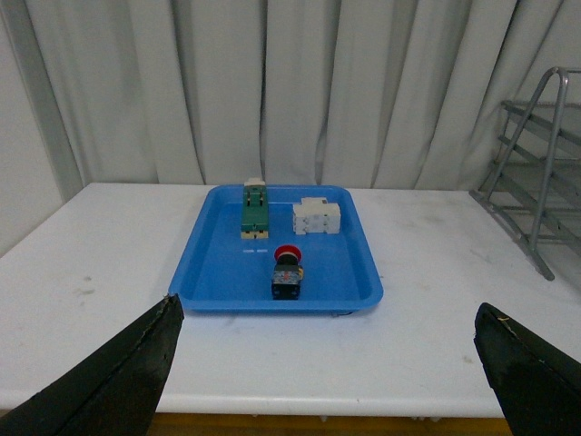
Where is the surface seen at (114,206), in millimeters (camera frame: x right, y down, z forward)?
(-334, -32, 688)

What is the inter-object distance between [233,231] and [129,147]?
0.294 meters

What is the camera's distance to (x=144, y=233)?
60.5cm

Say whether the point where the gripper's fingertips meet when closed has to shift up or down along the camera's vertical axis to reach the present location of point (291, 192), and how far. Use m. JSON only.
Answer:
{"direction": "up", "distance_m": 0.081}

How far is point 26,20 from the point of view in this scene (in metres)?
0.587

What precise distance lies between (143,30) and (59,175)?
1.029 feet

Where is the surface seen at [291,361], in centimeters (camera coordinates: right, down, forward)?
(0.2, 15.0, 39.2)

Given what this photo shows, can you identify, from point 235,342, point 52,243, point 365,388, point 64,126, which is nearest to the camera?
point 365,388

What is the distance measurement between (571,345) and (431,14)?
511 millimetres

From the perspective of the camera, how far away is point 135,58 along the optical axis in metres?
0.620

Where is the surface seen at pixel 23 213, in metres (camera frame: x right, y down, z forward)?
(-0.448, -0.017, 0.602)

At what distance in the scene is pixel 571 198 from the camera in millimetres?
476

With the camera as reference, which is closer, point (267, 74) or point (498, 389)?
point (498, 389)

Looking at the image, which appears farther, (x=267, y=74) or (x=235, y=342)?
(x=267, y=74)

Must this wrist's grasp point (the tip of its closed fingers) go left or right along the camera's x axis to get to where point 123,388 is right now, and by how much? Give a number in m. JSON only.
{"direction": "left", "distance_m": 0.042}

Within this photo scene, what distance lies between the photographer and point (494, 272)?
0.528m

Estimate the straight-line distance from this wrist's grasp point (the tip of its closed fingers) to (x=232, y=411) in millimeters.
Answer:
306

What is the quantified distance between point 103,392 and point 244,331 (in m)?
0.376

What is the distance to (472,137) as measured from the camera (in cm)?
68.2

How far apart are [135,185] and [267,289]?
436mm

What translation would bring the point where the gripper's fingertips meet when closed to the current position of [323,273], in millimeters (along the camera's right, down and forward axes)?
(39, 51, 416)

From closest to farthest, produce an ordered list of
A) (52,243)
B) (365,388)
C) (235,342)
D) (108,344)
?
(108,344) → (365,388) → (235,342) → (52,243)

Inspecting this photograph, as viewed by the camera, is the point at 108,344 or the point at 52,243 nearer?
the point at 108,344

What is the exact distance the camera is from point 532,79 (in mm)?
620

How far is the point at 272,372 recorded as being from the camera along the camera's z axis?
379mm

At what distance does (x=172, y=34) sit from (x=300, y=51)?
21.4 centimetres

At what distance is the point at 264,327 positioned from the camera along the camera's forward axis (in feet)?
1.424
